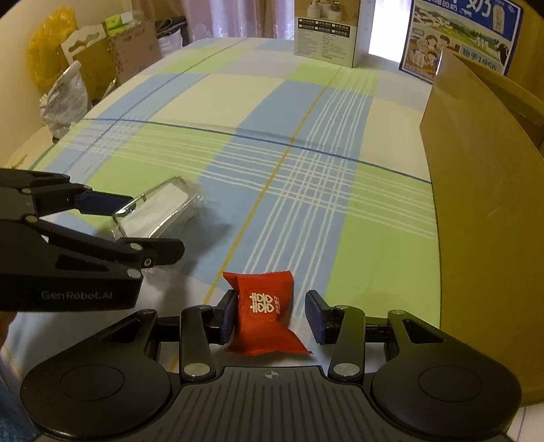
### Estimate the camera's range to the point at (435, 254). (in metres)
0.186 metres

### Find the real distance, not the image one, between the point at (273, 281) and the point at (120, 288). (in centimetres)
8.1 centimetres

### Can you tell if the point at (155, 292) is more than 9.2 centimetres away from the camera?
Yes

